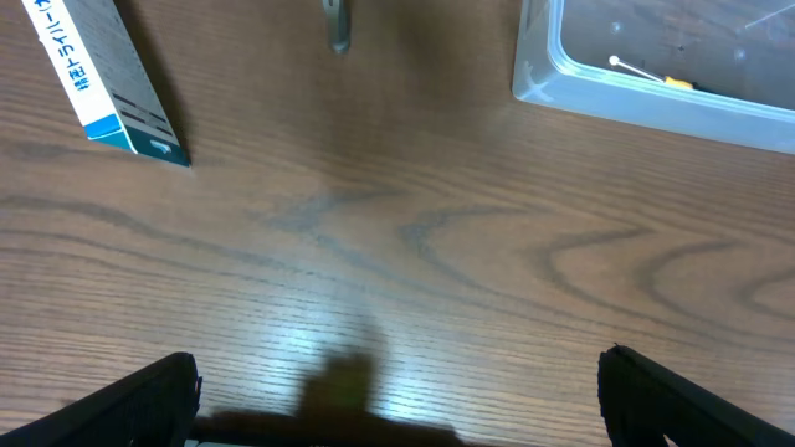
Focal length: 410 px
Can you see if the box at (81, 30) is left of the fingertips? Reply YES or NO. YES
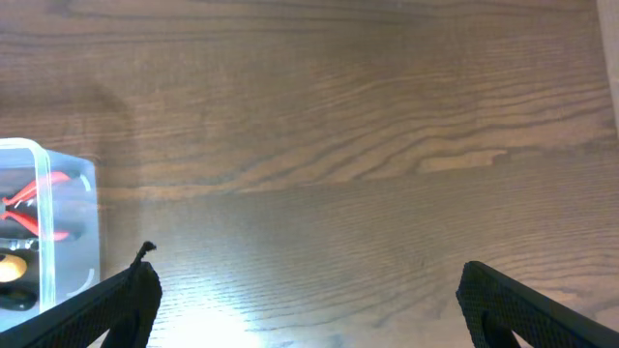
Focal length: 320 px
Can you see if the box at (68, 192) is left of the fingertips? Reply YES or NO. YES
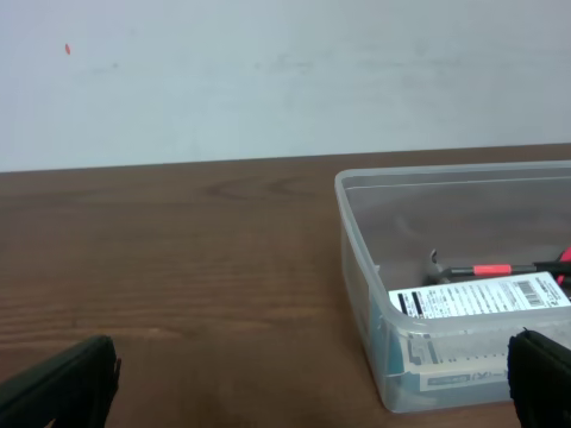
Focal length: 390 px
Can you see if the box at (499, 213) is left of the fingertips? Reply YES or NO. NO
